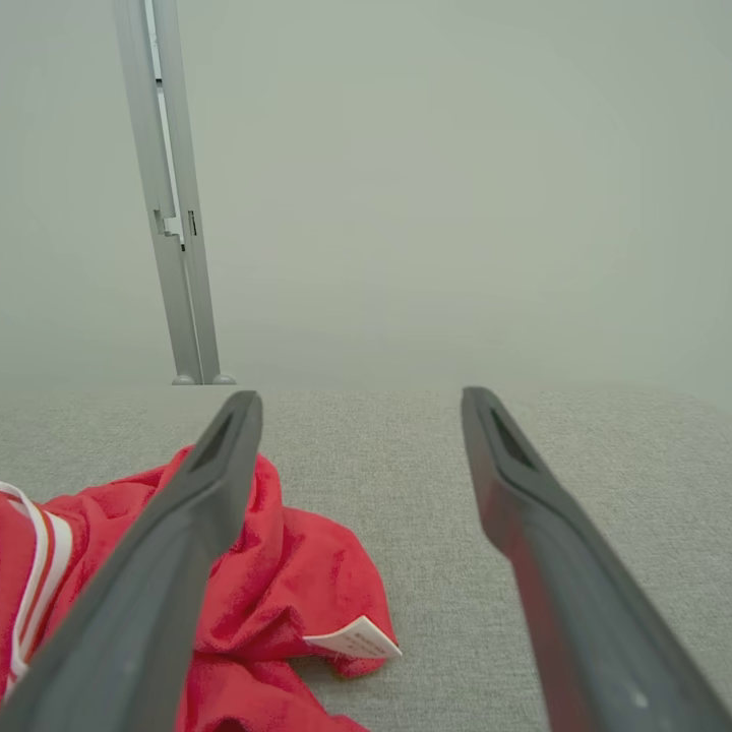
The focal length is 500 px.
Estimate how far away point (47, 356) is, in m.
0.829
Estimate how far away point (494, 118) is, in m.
0.668
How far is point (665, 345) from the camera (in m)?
0.784
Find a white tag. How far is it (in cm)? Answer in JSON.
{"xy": [358, 642], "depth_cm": 20.2}
